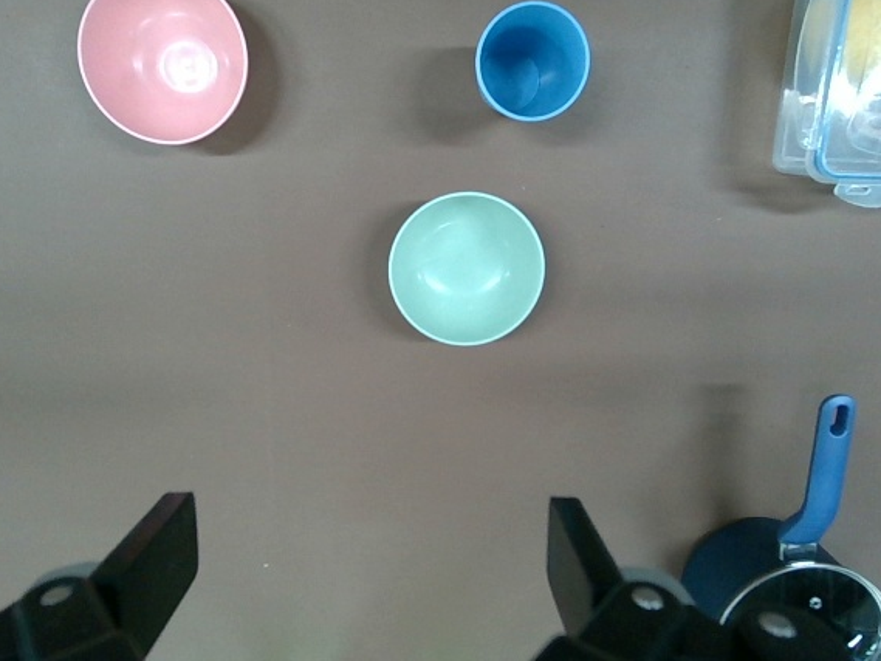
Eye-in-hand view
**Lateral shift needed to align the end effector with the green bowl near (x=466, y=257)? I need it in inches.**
Right: 2.4 in

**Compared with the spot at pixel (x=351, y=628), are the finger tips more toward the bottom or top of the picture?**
Top

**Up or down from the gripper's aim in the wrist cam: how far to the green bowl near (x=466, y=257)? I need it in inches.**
Up: 1.8 in

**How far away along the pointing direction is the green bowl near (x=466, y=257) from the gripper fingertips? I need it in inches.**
16.2 in

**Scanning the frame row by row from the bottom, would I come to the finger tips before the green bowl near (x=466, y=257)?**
Yes

